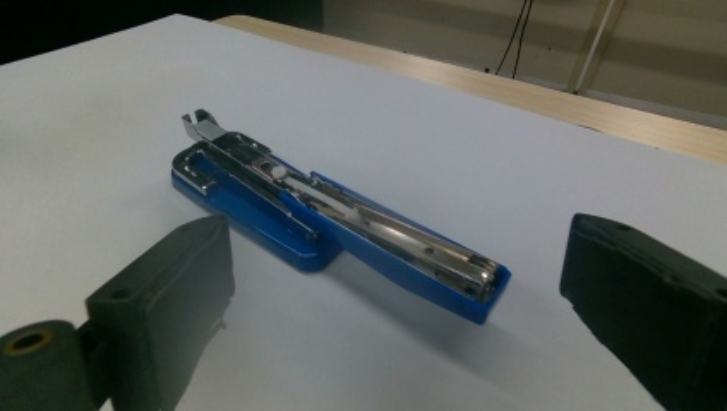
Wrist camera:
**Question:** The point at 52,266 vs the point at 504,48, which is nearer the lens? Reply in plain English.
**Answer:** Depth-wise, of the point at 52,266 and the point at 504,48, the nearer is the point at 52,266.

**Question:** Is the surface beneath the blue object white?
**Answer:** Yes, the surface beneath it is white.

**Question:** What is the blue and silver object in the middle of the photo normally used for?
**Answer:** It is normally used for fastening sheets of paper together.

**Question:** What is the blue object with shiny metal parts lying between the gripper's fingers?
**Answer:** It is a stapler that has been opened up.

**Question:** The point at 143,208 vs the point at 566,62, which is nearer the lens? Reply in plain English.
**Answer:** Looking at the point at 143,208 and the point at 566,62, the camera sits closer to the point at 143,208.

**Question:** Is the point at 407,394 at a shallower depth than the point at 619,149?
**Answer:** Yep

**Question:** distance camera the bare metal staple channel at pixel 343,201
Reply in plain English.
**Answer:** The bare metal staple channel at pixel 343,201 is at a depth of 7.2 in.

